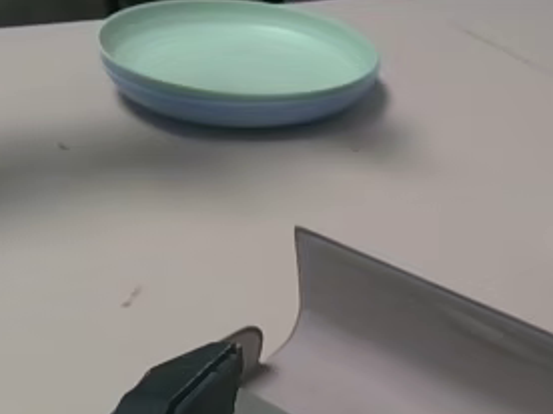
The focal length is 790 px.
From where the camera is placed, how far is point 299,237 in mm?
306

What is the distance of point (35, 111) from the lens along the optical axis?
532 mm

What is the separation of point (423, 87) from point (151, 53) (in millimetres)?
200

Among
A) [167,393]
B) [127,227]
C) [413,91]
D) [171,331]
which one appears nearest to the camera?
[167,393]

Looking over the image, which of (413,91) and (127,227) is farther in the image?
(413,91)

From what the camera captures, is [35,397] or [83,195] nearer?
[35,397]

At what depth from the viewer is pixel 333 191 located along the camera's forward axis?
1.467 ft

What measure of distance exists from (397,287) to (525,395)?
0.06 metres

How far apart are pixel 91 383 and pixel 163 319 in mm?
48

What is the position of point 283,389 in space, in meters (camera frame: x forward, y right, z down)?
(0.297, 0.003, 0.069)

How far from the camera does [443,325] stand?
0.921 ft

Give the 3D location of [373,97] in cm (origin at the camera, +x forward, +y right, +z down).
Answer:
(57.8, 7.1, -7.9)

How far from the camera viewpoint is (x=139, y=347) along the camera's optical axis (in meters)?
0.32

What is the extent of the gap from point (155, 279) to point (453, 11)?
0.54 meters

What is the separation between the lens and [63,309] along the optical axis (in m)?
0.34

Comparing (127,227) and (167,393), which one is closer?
(167,393)

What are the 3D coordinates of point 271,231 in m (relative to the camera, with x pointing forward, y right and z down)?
(0.406, -0.002, 0.013)

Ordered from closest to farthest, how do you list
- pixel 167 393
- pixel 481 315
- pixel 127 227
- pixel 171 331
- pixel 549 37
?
pixel 167 393 < pixel 481 315 < pixel 171 331 < pixel 127 227 < pixel 549 37

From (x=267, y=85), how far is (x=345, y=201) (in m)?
0.16

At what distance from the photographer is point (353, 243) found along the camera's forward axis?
15.67 inches

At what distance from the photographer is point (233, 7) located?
0.65m

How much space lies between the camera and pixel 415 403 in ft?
0.95

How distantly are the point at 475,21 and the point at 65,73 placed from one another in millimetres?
395
